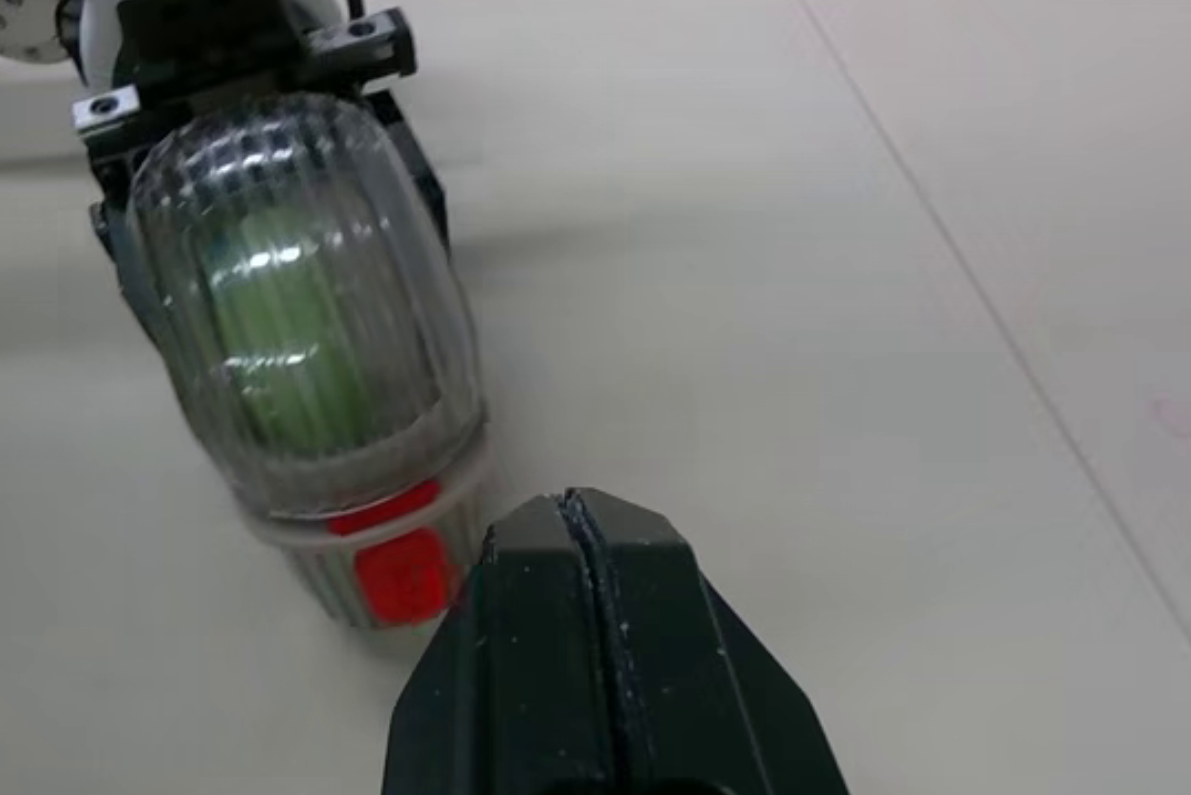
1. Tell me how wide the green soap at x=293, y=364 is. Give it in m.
0.019 metres
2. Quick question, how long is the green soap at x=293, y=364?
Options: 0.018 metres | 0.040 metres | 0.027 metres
0.040 metres
